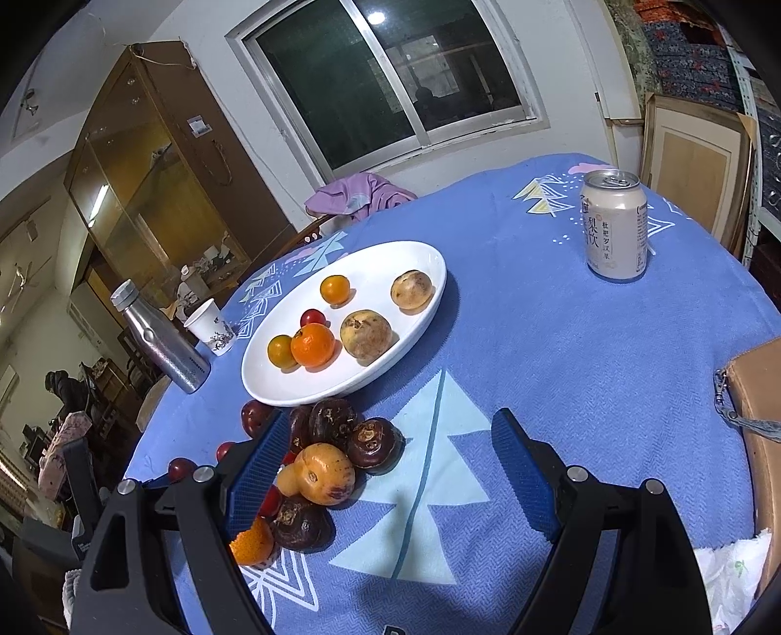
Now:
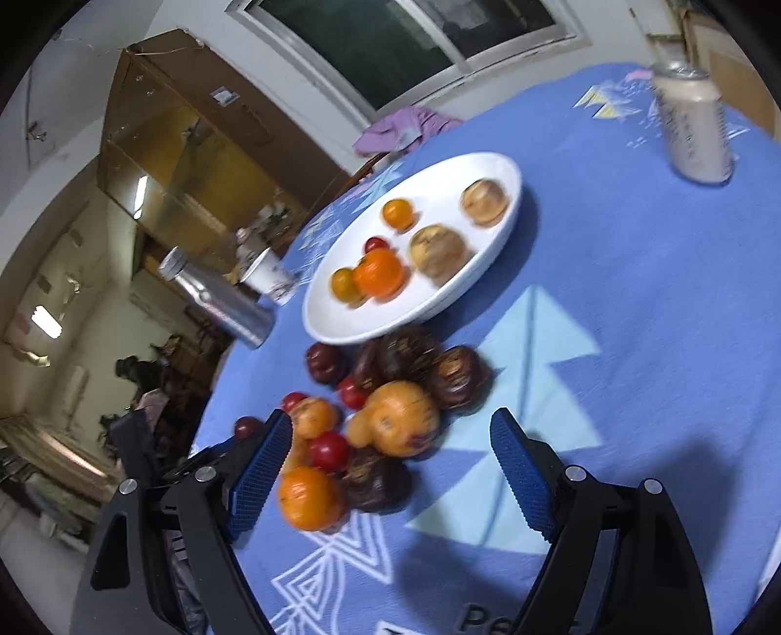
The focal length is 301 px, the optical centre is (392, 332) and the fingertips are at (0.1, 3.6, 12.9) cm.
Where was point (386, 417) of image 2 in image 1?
[313, 472]
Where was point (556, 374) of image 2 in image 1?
[455, 445]
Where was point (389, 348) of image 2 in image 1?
[317, 415]
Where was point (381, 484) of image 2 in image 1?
[307, 526]
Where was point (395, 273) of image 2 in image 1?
[326, 346]
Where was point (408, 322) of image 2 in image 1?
[334, 395]
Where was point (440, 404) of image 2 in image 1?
[356, 465]
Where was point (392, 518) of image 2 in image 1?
[316, 556]
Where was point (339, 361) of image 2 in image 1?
[272, 419]
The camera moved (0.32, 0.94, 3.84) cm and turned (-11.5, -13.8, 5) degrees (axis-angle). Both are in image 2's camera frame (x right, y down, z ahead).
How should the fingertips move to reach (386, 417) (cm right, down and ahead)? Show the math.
Same point in image 1: (313, 472)
Lens distortion: too large to triangulate
Depth ≈ 16.1 cm
Right of the camera ≈ -0.3 cm
Down from the camera ≈ 4.7 cm
Offset = (right, down, depth) - fingertips = (-0.3, 4.7, 16.1) - (0.1, 3.6, 12.9) = (-0.4, 1.1, 3.2) cm
Between the fingers? no
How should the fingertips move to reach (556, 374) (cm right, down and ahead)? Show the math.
Same point in image 1: (455, 445)
Lens distortion: too large to triangulate
Depth ≈ 14.5 cm
Right of the camera ≈ 8.9 cm
Down from the camera ≈ 2.3 cm
Offset = (right, down, depth) - fingertips = (8.9, 2.3, 14.5) - (0.1, 3.6, 12.9) = (8.8, -1.3, 1.6) cm
Between the fingers? no
